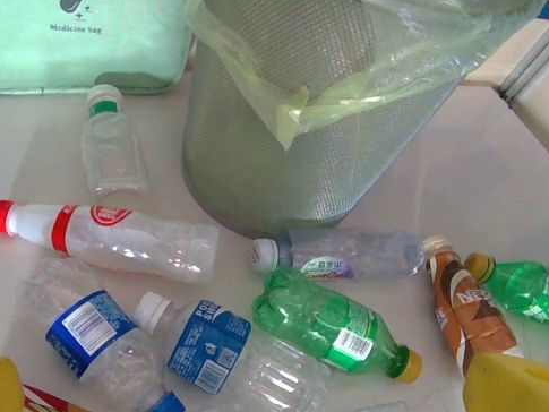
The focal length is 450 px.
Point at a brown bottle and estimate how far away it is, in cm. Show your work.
Pixel: (474, 327)
Opposite edges: (437, 316), (486, 291)
Apparent span = sqrt((486 - 437)**2 + (316 - 291)**2) = 55 px
Actual span ~ 5.3 cm
Depth = focal length * actual span / apparent span = 450 * 5.3 / 55 = 43.4 cm
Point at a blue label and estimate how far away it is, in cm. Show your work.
Pixel: (215, 335)
Opposite edges: (190, 381), (227, 311)
Apparent span = sqrt((227 - 190)**2 + (381 - 311)**2) = 79 px
Actual span ~ 5.9 cm
Depth = focal length * actual span / apparent span = 450 * 5.9 / 79 = 33.6 cm
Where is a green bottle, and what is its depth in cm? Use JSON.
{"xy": [328, 326], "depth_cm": 37.3}
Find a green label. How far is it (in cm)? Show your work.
Pixel: (351, 349)
Opposite edges: (340, 368), (370, 310)
Apparent span = sqrt((370 - 340)**2 + (368 - 310)**2) = 65 px
Actual span ~ 5.6 cm
Depth = focal length * actual span / apparent span = 450 * 5.6 / 65 = 38.8 cm
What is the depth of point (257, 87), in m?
0.320
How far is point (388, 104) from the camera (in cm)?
31.8
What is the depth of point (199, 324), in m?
0.336
